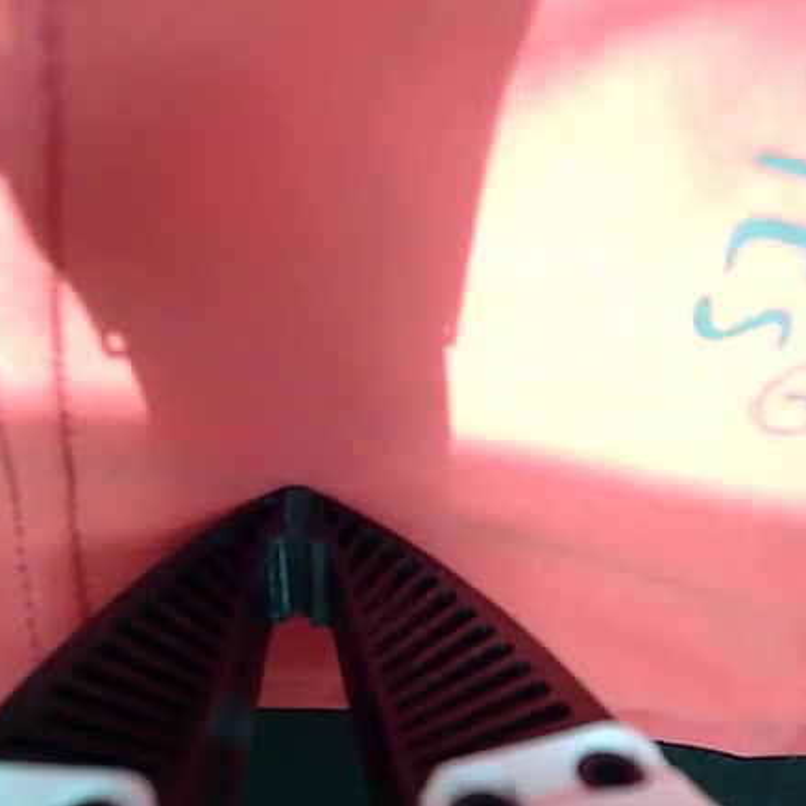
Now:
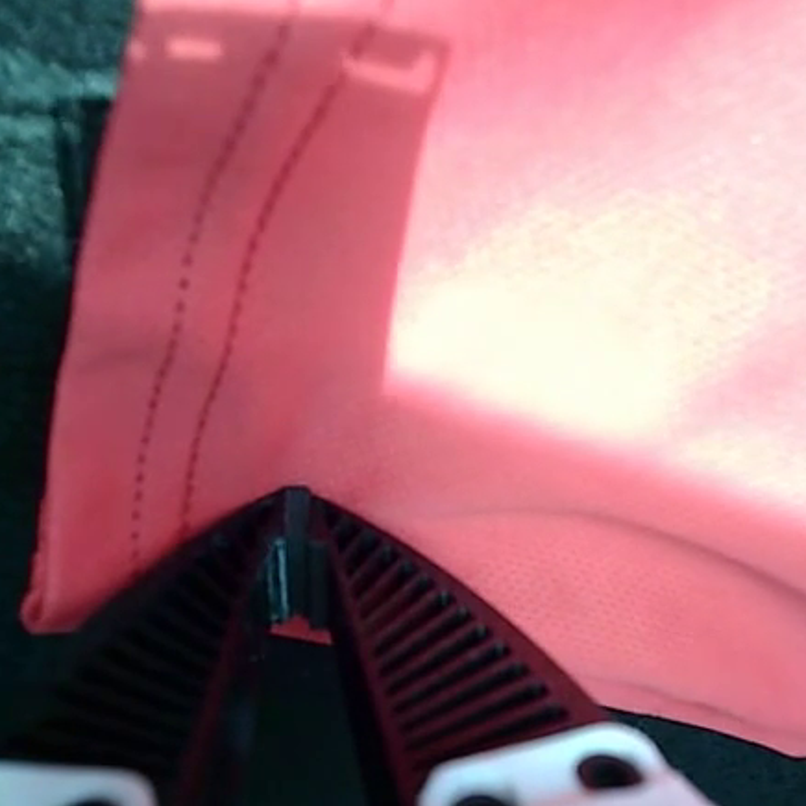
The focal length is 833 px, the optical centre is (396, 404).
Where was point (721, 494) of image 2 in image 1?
[625, 525]
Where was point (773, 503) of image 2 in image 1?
[679, 524]
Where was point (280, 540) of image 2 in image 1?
on the gripper
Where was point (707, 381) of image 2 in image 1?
[594, 431]
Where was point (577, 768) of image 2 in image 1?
on the gripper
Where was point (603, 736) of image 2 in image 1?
on the gripper
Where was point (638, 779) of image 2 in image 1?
on the gripper
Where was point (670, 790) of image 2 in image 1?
on the gripper
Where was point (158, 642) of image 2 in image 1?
on the gripper
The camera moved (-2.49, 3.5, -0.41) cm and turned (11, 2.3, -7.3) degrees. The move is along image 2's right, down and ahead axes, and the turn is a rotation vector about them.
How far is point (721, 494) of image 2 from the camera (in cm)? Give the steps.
Match in image 1: (625, 525)
Lens distortion: small
With the camera's turn undone = (625, 525) rotated by (-11, -2.3, 7.3) degrees = (572, 720)
Disparity in y = 720 - 494 = 226 px
Pixels from centre = 720 - 404 = 316 px
Depth = (focal length * move down - pixels from centre * move ahead) / disparity = (833 * 3.5 - 316 * (-0.41)) / 226 = (2915.5 - (-129.56)) / 226 = 3045.06 / 226 = 13.5 cm
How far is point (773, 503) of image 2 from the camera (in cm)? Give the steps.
Match in image 1: (679, 524)
Lens distortion: small
With the camera's turn undone = (679, 524) rotated by (-11, -2.3, 7.3) degrees = (627, 726)
Disparity in y = 726 - 503 = 223 px
Pixels from centre = 726 - 404 = 322 px
Depth = (focal length * move down - pixels from centre * move ahead) / disparity = (833 * 3.5 - 322 * (-0.41)) / 223 = (2915.5 - (-132.02)) / 223 = 3047.52 / 223 = 13.7 cm
